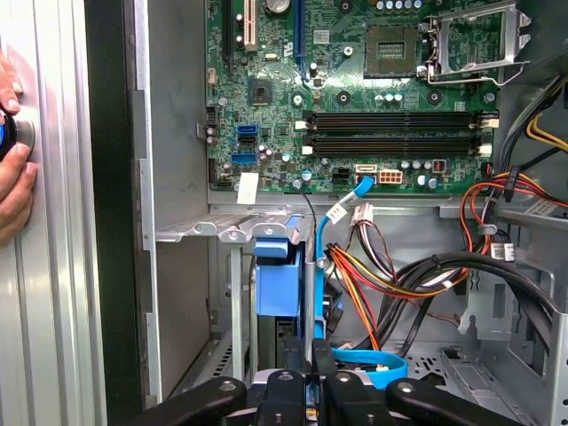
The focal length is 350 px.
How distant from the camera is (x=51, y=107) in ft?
1.137

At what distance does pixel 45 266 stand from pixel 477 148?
1.404 ft

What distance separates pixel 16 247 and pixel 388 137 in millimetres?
391

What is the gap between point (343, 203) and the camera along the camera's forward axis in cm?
25.9

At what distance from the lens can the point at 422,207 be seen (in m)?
0.311

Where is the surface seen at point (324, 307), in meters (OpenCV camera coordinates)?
(0.034, 0.077, 0.299)

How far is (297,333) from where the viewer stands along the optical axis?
0.188m

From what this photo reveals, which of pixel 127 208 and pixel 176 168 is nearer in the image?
pixel 127 208

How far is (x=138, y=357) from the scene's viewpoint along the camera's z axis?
0.565ft

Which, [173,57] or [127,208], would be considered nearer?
[127,208]

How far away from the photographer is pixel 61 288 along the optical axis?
1.204 ft

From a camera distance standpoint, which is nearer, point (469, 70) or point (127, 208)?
point (127, 208)

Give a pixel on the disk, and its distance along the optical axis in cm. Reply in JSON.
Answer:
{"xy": [277, 284], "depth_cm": 17.8}

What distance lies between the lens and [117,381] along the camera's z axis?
0.571 feet

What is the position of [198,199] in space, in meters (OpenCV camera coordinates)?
(-0.075, -0.016, 0.306)

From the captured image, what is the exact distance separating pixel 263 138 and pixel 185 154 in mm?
70

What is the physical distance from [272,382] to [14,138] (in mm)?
366

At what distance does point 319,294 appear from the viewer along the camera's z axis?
25.4 cm
